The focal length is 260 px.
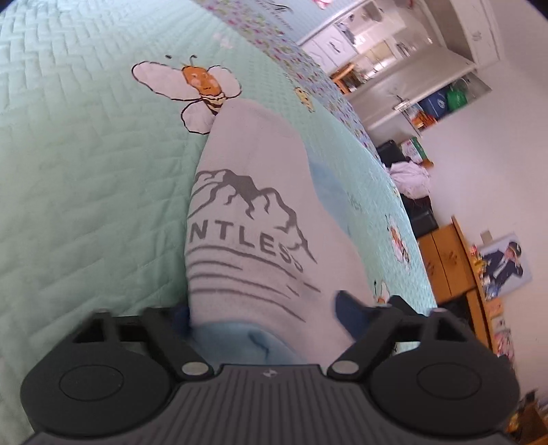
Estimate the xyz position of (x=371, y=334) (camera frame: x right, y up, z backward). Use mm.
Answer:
(33, -33, -74)

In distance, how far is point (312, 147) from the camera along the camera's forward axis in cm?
41.6

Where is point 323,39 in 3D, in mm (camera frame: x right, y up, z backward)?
(449, 1617, -1652)

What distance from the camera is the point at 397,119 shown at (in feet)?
7.251

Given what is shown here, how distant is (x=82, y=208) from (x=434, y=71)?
119.40 inches

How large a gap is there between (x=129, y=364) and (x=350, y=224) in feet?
1.193

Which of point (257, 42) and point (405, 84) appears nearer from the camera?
point (257, 42)

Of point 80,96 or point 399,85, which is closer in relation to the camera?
point 80,96

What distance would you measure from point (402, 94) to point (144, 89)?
2.737 metres

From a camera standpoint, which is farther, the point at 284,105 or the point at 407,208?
the point at 407,208

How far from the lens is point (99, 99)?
0.141 metres

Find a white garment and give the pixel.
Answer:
[246, 191]

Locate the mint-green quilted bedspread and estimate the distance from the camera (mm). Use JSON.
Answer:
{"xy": [85, 171], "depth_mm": 119}

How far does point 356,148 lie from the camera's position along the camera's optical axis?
71.4cm

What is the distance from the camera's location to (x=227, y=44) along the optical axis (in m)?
0.383

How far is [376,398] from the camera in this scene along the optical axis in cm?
4.6

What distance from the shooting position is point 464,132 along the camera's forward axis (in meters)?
1.705

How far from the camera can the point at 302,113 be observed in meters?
0.477

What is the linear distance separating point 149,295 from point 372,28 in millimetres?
4812
